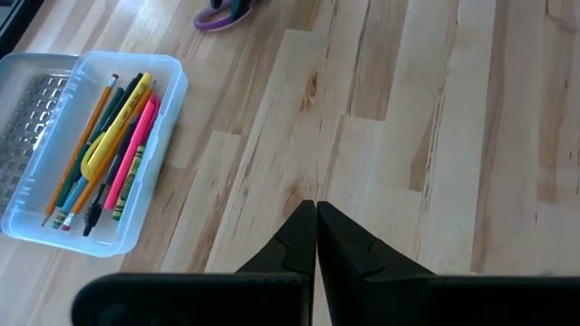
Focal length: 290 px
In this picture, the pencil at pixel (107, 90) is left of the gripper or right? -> Left.
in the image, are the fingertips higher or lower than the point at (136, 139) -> Lower.
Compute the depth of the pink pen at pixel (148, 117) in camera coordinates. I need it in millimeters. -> 328 millimetres.
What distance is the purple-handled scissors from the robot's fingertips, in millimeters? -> 335 millimetres.
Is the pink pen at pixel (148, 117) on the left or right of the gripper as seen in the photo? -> Left.
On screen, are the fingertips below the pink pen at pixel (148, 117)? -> Yes.
